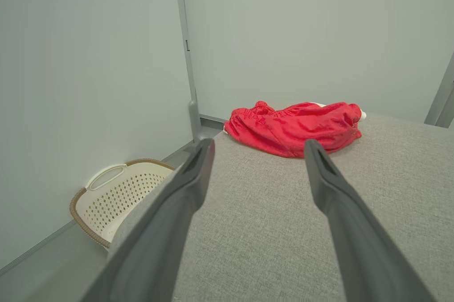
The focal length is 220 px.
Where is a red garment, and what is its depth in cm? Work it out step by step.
Pixel: (275, 131)
Edges: (224, 128), (359, 130)
Apparent span = √((359 - 224)² + (130 - 128)²) = 135 px
True span ≈ 23.1 cm
Depth = focal length · true span / apparent span = 220 · 23.1 / 135 = 37.6 cm
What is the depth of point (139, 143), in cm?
69.1
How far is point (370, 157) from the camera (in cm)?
33.6
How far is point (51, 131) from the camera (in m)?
0.476
